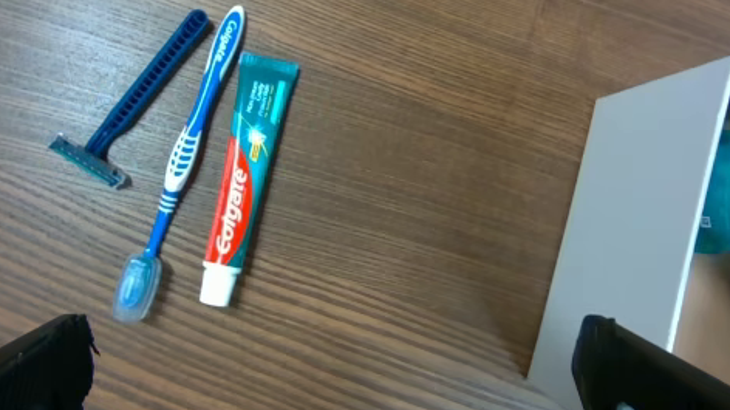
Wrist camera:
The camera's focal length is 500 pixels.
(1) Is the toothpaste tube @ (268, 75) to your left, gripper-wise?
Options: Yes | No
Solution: Yes
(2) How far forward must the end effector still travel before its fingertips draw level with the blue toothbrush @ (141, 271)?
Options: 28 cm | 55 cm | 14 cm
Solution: 14 cm
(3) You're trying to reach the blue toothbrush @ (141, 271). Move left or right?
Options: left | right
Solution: left
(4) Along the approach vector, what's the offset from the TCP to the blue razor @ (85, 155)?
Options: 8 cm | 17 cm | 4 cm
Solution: 17 cm
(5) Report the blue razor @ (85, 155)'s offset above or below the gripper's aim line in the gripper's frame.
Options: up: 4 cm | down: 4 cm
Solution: down: 4 cm
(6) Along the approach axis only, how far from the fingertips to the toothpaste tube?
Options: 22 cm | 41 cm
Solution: 22 cm
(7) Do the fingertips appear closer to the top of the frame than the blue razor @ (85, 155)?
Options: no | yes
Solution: no
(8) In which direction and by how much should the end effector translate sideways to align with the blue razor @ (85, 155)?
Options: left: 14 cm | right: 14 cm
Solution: left: 14 cm
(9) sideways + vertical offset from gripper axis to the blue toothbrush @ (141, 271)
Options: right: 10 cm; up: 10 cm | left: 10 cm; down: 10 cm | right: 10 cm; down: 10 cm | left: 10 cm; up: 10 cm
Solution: left: 10 cm; down: 10 cm
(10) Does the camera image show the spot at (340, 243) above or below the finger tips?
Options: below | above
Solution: above
